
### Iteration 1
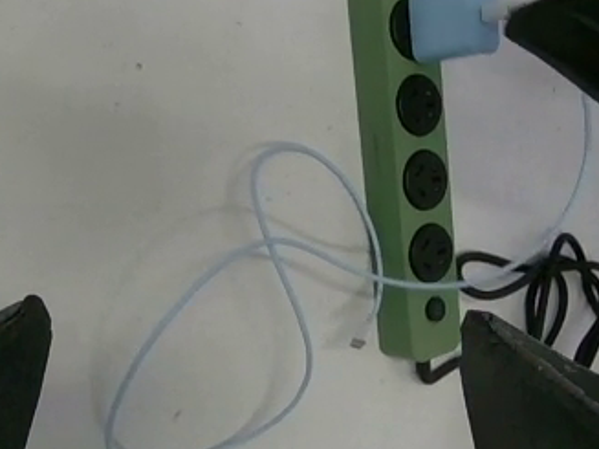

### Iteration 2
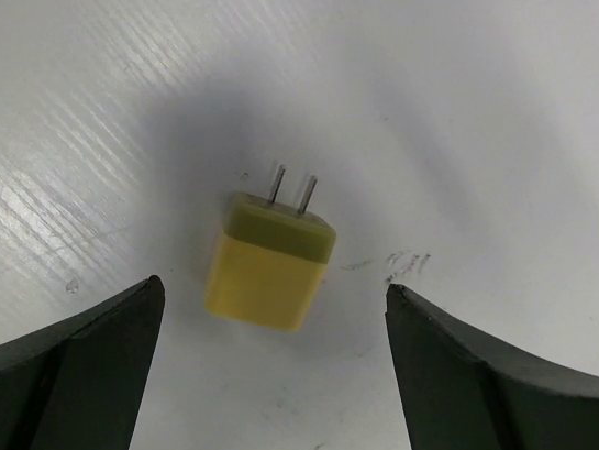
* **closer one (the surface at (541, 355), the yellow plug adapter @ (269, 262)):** The yellow plug adapter @ (269, 262).
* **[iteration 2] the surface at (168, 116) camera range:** 16.0 centimeters.
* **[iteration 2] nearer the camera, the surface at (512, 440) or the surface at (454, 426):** The surface at (512, 440).
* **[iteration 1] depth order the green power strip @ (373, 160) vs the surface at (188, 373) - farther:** The green power strip @ (373, 160).
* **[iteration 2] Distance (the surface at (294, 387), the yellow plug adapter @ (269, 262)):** 7.9 centimeters.
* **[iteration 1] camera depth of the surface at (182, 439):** 37.4 centimeters.
